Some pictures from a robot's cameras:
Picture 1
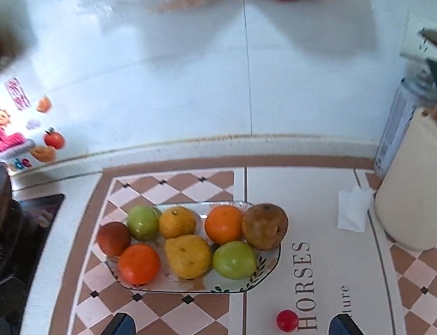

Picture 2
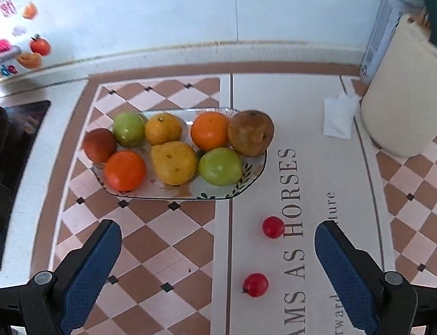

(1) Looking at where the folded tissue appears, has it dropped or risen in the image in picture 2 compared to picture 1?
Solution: risen
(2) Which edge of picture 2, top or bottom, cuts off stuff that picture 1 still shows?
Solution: top
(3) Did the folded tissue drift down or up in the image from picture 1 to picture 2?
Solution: up
